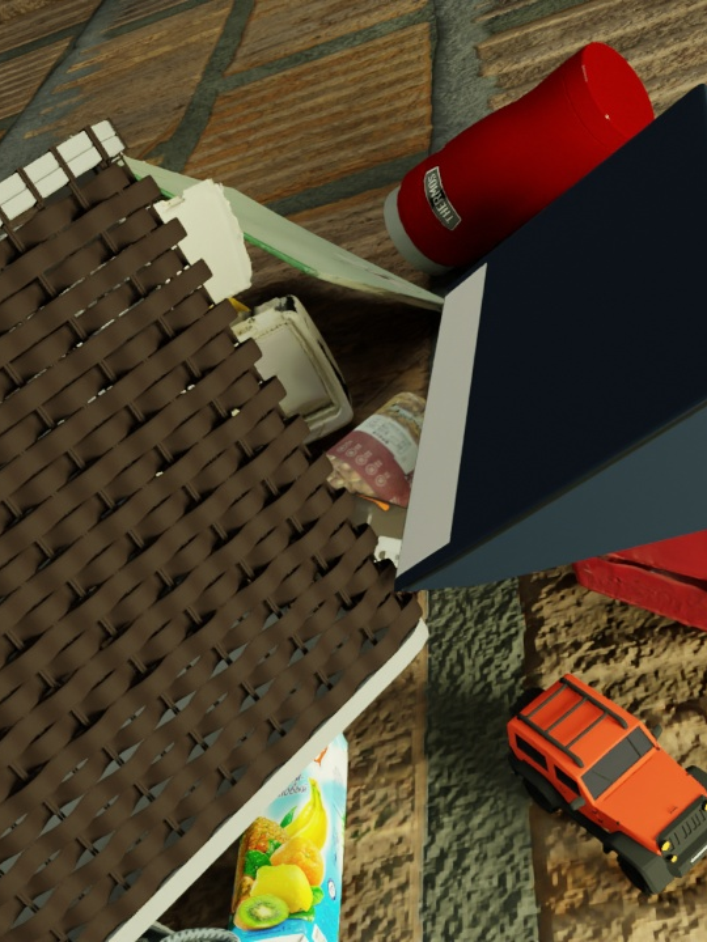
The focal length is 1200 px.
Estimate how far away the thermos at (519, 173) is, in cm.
88.0
